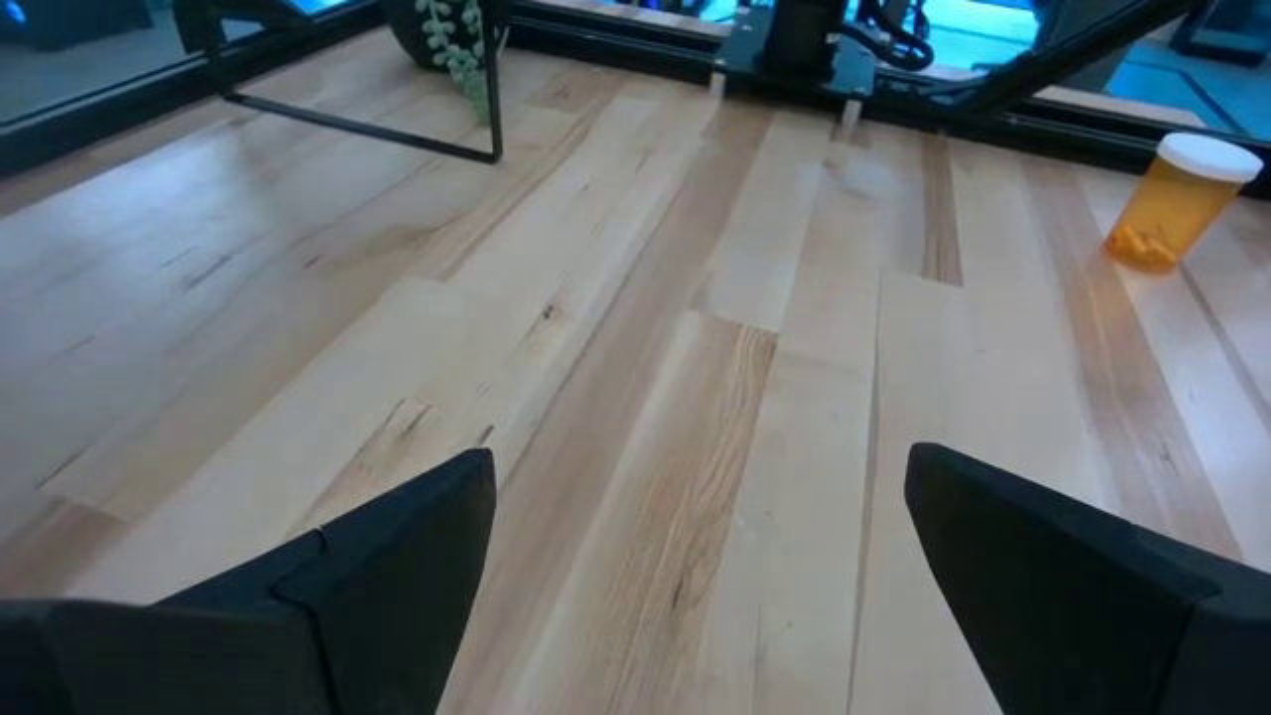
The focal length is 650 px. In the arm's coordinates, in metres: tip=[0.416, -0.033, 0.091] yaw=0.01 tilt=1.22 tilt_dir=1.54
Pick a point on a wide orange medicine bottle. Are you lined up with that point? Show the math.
Wide orange medicine bottle: pixel (1202, 167)
Where the gripper would land if it went straight down: (637, 711)
Gap right in the picture ≈ 0.288 m
Gap up in the picture ≈ 0.251 m
Picture right, in the arm's axes = (cos(yaw), sin(yaw)) = (cos(0.01), sin(0.01)) = (1.000, 0.010)
Picture up, in the arm's axes = (-sin(yaw), cos(yaw)) = (-0.010, 1.000)
Move = gap right × picture right + gap up × picture up = 0.288 × (1.000, 0.010) + 0.251 × (-0.010, 1.000) = (0.285, 0.254) m
Goal = tip + move = (0.416, -0.033) + (0.285, 0.254) = (0.701, 0.221) m
Length of the move = √(0.285² + 0.254²) = 0.382 m
Lined up (within 0.02 m)? 0.382 ≥ 0.02, so no
